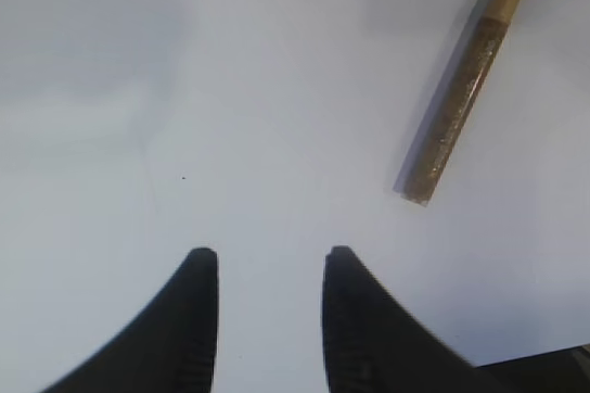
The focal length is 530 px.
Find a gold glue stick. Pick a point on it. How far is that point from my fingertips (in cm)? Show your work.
Where the fingertips would meet: at (271, 284), depth ≈ 12.0 cm
Gold glue stick: at (466, 80), depth ≈ 26.6 cm
Forward = object depth - fingertip depth = 26.6 - 12.0 = 14.6 cm
Right of the fingertips ≈ 10.0 cm
Down from the fingertips ≈ -6.3 cm
Distance = √(forward² + right² + down²) = √(14.6² + 10.0² + (-6.3)²) = 18.8 cm
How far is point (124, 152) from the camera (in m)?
0.263
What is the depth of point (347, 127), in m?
0.273
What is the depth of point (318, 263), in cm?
28.4
